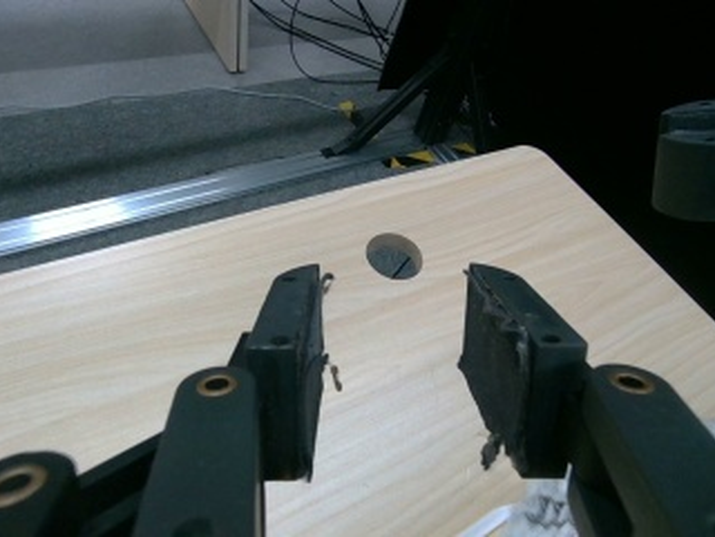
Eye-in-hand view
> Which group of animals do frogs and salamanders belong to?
Frogs and salamanders are amphibians.
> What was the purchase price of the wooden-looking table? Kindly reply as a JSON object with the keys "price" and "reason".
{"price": null, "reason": "The price of the table cannot be determined from the photograph."}
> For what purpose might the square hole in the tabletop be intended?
The hole in the tabletop is round rather than square, and the photograph does not establish its purpose.
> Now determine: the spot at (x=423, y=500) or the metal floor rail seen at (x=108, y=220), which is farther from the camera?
the metal floor rail seen at (x=108, y=220)
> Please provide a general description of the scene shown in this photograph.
The photograph looks past the two dark jaws of a gripper towards a light wood-grain tabletop with a round hole in it. Beyond the table, a metal rail runs along a grey floor, with dark cables and a black stand in the background.
